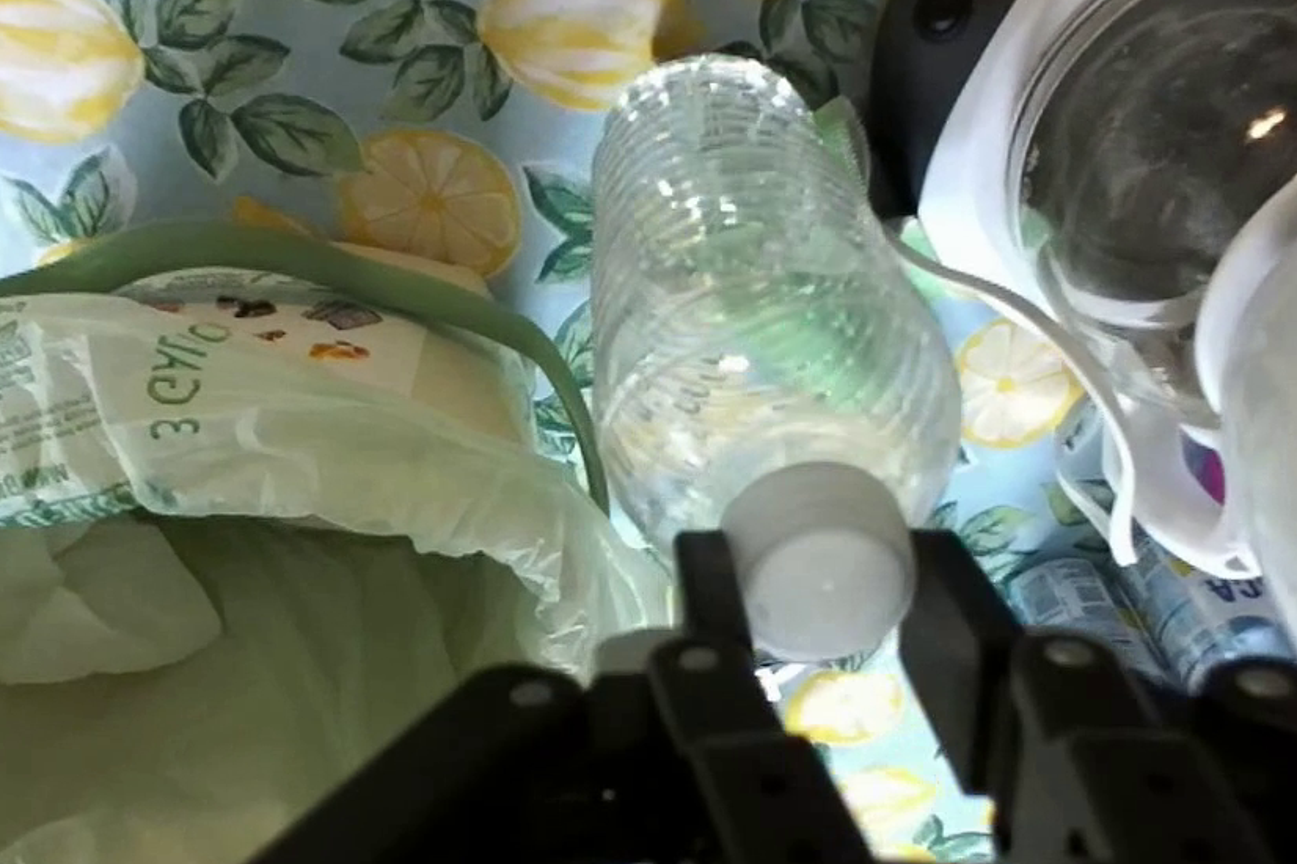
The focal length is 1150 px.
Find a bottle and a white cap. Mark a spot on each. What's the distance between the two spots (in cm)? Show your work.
Bottle: at (773, 360), depth ≈ 19.0 cm
White cap: at (815, 525), depth ≈ 16.1 cm
Gap in the image plane ≈ 2.6 cm
Depth gap = 19.0 - 16.1 = 2.9 cm
Total distance = √(gap in the image plane² + depth gap²) = √(2.6² + 2.9²) = 3.9 cm
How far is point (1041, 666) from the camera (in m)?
0.125
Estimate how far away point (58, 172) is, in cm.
48.1
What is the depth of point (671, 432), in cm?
19.6
